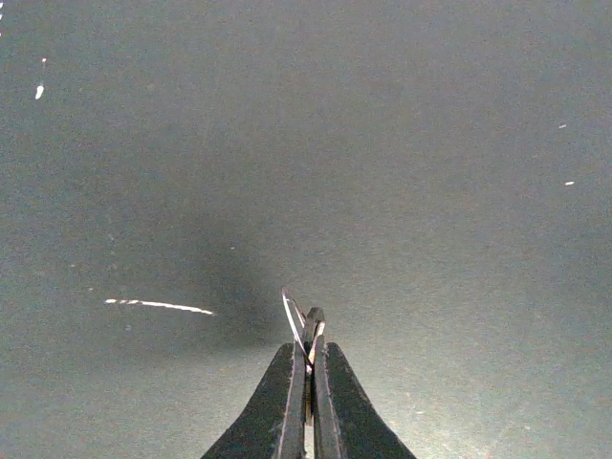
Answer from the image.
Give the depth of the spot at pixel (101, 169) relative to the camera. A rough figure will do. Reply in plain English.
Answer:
The depth is 15 centimetres.
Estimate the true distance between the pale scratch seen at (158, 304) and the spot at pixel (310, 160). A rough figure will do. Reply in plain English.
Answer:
Approximately 9 centimetres.
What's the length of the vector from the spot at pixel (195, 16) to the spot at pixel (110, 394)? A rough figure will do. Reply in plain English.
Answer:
Just about 17 centimetres.
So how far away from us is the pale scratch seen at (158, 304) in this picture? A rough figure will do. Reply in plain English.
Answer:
Its depth is about 15 centimetres.
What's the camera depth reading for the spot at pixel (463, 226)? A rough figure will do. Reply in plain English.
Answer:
Somewhere near 18 centimetres.
